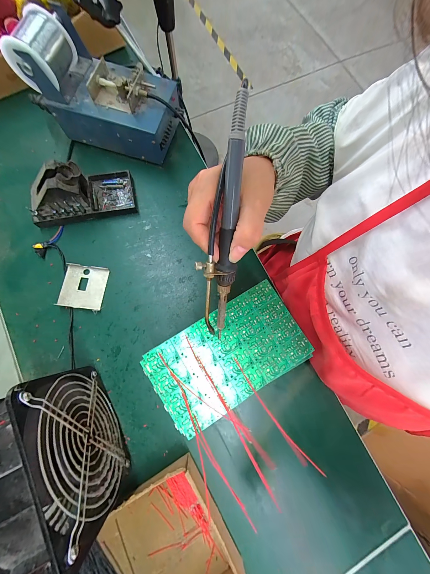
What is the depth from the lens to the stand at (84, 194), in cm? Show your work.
Edge pixels: (30, 197), (132, 180)
Actual span across the line of sight ≈ 16.5 cm
Apparent span = √((132 − 30)² + (197 − 180)²) = 103 px
Focal length ≈ 220 px
Distance = focal length × actual span ÷ apparent span = 220 × 16.5 ÷ 103 = 35.2 cm
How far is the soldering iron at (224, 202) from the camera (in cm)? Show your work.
Edge pixels: (237, 91), (219, 337)
Actual span across the line of sight ≈ 21.5 cm
Apparent span = √((237 − 219)² + (337 − 91)²) = 247 px
Distance = focal length × actual span ÷ apparent span = 220 × 21.5 ÷ 247 = 19.1 cm
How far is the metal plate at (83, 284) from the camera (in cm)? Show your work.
Edge pixels: (88, 266), (78, 309)
Actual span across the line of sight ≈ 6.8 cm
Apparent span = √((88 − 78)² + (309 − 266)²) = 44 px
Distance = focal length × actual span ÷ apparent span = 220 × 6.8 ÷ 44 = 34.0 cm
